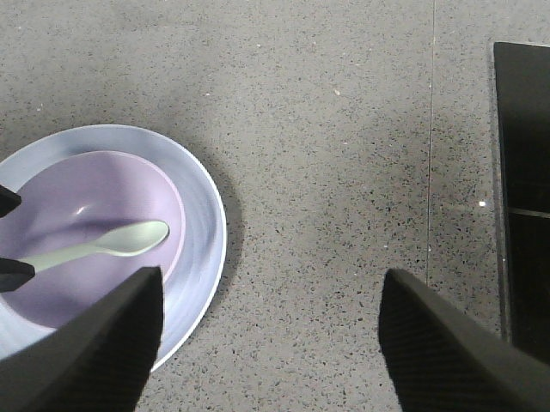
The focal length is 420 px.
* **gap fingertips the bowl at (90, 193):** 273 millimeters
* **forward reach from fingertips to the plate at (190, 289):** 174 millimeters
* **fingertip-to-plate at (190, 289) lateral offset:** 62 millimeters left
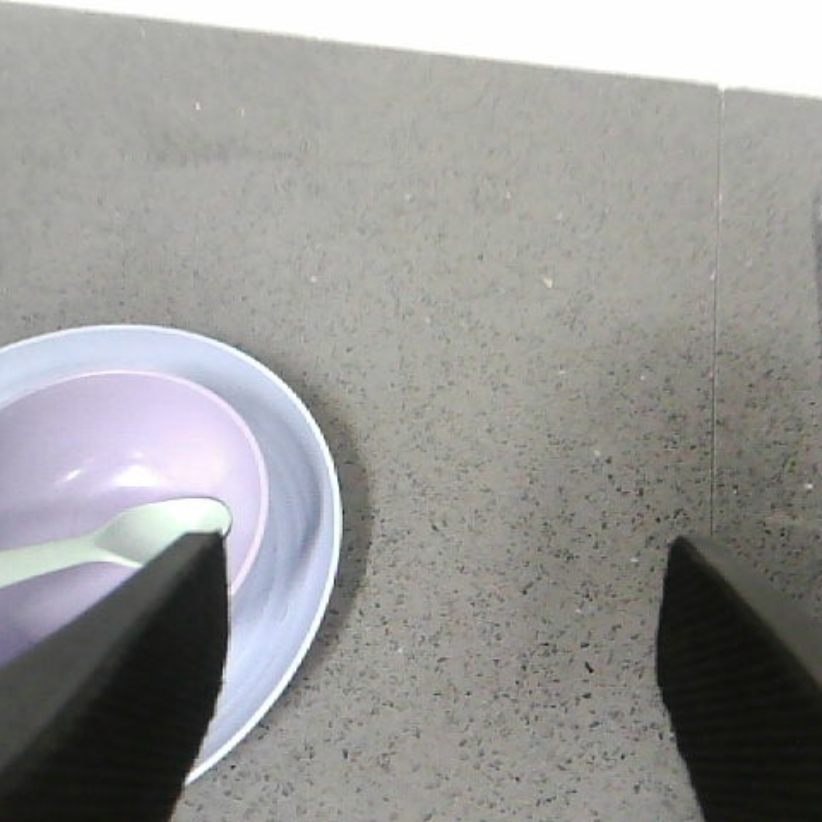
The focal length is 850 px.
* **gap fingertips the bowl at (98, 444):** 296 millimeters
* **forward reach from fingertips to the plate at (276, 608):** 193 millimeters
* **fingertip-to-plate at (276, 608) lateral offset:** 70 millimeters left
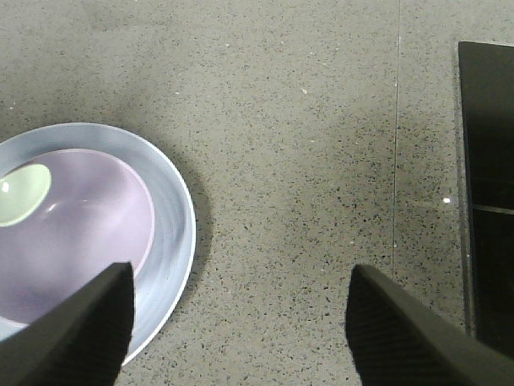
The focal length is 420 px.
* **gap fingertips the mint-green spoon:** 273 millimeters
* **forward reach from fingertips to the bowl at (93, 223):** 211 millimeters
* **fingertip-to-bowl at (93, 223) lateral offset:** 121 millimeters left
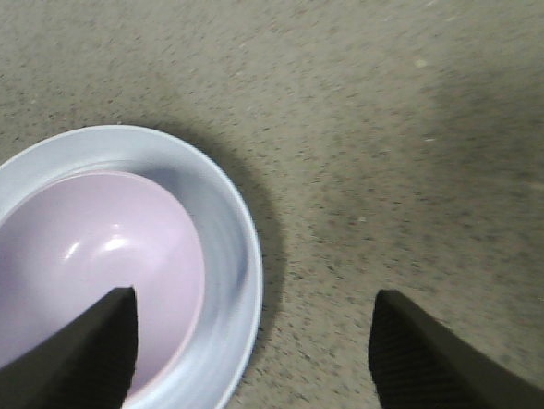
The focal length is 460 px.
* **gap fingertips the bowl at (96, 231):** 204 millimeters
